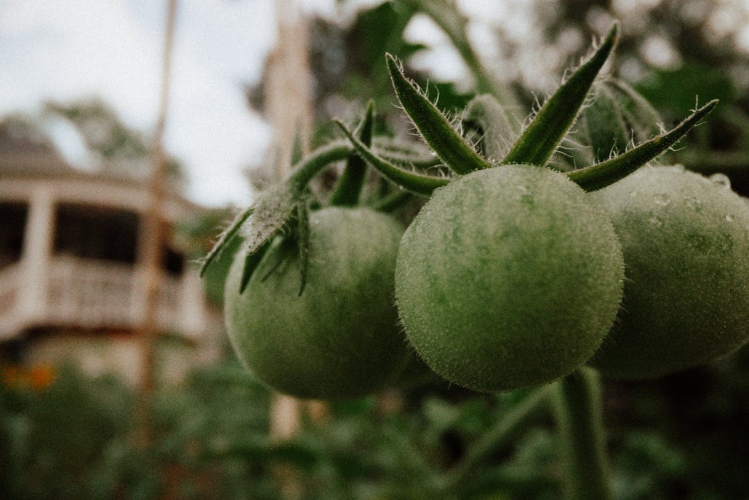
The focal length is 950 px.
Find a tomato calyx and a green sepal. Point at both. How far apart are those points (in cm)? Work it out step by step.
Tomato calyx: at (534, 134), depth ≈ 17.4 cm
Green sepal: at (635, 155), depth ≈ 17.0 cm
Offset across the image ≈ 1.8 cm
Depth offset = 17.4 − 17.0 = 0.4 cm
Straight-line distance = √(offset across the image² + depth offset²) = √(1.8² + 0.4²) = 1.8 cm
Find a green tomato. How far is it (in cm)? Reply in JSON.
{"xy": [508, 277], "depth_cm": 15.9}
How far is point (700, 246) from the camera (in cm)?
18.0
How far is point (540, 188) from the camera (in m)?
0.163
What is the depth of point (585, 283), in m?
0.161
